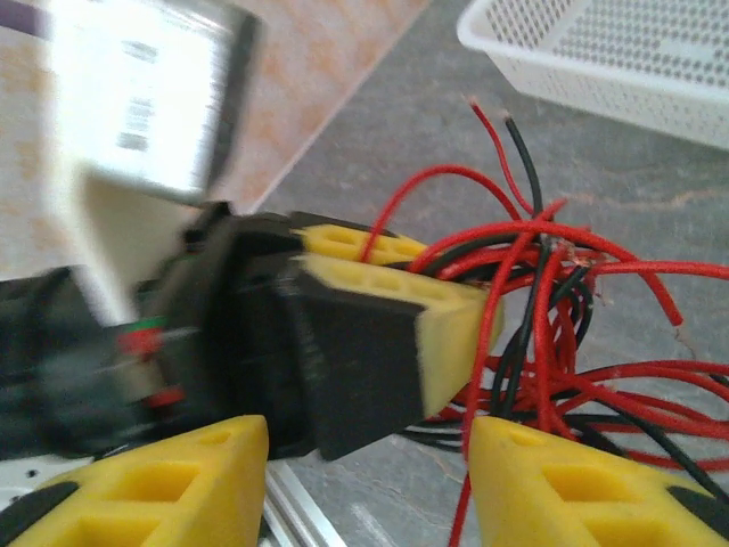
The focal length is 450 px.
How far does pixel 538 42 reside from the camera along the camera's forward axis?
0.505 metres

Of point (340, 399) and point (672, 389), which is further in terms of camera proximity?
point (672, 389)

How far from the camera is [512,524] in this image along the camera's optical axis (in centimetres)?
6.8

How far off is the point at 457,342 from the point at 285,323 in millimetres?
46

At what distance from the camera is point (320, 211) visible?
1.911 feet

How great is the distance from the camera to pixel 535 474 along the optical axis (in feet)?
0.219

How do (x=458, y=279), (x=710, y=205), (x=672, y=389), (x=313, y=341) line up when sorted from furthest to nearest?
(x=710, y=205)
(x=672, y=389)
(x=458, y=279)
(x=313, y=341)

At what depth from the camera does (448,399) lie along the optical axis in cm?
12.5

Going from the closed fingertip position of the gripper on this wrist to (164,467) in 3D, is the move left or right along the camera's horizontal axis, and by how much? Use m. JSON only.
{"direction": "left", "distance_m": 0.033}

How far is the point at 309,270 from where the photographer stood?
117mm

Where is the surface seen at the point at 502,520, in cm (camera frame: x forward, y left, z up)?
(7.2, -2.2, -4.1)

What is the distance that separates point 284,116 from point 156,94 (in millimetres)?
640

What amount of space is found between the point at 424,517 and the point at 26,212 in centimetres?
55.7

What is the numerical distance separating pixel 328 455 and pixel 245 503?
0.164 ft

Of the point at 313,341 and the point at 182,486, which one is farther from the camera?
the point at 313,341

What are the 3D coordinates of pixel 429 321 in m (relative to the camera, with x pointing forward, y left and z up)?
(0.113, -0.015, -0.013)

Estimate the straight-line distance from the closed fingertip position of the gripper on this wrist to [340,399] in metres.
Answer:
0.026

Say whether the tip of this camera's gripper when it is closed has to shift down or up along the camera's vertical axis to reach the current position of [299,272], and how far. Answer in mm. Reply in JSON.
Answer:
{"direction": "up", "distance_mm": 34}

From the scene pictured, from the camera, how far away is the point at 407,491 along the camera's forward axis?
38.8 centimetres

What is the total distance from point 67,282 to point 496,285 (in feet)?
0.411

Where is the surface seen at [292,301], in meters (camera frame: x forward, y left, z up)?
(0.107, 0.019, -0.008)

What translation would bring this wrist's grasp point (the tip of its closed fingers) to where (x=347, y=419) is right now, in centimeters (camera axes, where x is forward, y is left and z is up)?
(2.7, 0.6, -0.6)

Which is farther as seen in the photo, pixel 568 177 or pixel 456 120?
pixel 456 120

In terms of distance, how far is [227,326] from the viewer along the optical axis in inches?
4.50

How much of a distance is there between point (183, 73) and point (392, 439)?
1.261ft

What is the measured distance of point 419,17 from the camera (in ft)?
2.166

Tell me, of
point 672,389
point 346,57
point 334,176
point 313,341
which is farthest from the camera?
point 346,57
